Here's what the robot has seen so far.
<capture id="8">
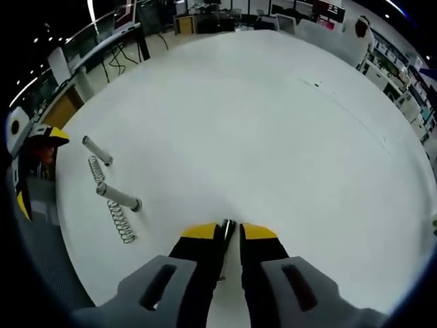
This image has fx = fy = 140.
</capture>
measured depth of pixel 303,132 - 17.7 centimeters.
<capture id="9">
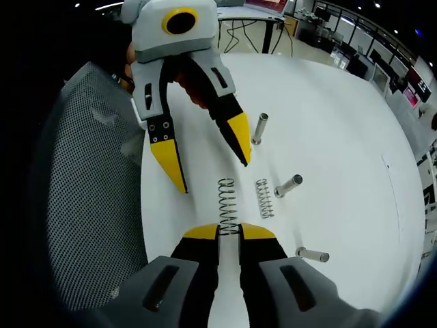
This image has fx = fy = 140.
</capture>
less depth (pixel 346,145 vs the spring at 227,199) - The spring at 227,199.
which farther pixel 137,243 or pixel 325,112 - Pixel 325,112.
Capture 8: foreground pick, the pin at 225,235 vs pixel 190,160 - The pin at 225,235.
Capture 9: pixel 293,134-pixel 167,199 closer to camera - Pixel 167,199.
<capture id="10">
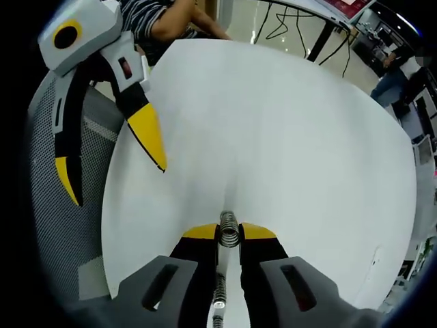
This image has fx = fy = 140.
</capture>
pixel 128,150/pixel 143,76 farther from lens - Pixel 128,150.
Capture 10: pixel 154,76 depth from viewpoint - 21.7 centimeters.
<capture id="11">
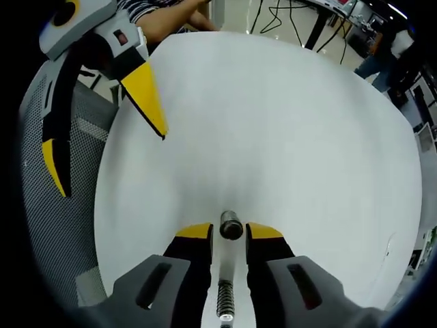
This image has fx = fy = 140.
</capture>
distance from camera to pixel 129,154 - 15.5 centimeters.
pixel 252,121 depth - 16.7 centimeters.
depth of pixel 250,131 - 16.3 centimeters.
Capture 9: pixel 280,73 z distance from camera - 33.0 centimeters.
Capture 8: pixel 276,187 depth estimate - 14.1 centimeters.
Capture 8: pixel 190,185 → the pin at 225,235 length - 6.1 centimeters.
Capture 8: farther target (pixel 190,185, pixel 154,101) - Pixel 154,101.
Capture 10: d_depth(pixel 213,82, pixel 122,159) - 3.6 centimeters.
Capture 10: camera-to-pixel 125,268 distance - 13.4 centimeters.
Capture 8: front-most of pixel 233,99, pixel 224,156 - Pixel 224,156.
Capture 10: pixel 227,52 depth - 23.6 centimeters.
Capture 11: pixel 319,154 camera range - 15.8 centimeters.
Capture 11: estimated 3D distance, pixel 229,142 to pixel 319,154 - 11.9 centimeters.
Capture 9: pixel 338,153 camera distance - 21.8 centimeters.
